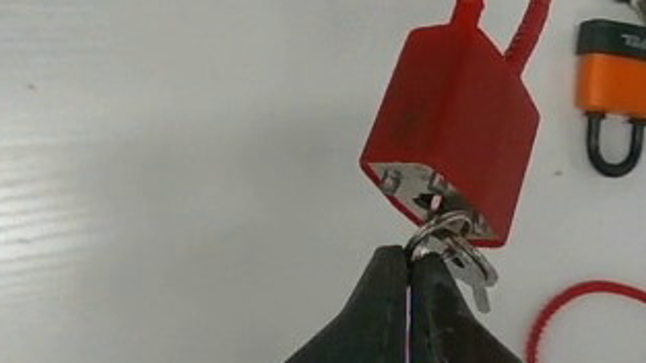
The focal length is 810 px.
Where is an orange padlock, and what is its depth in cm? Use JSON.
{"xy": [624, 58], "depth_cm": 37.9}
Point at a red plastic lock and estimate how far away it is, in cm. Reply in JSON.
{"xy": [450, 143], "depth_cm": 13.9}
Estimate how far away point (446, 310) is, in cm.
11.1
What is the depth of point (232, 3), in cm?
33.5
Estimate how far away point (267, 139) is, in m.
0.338
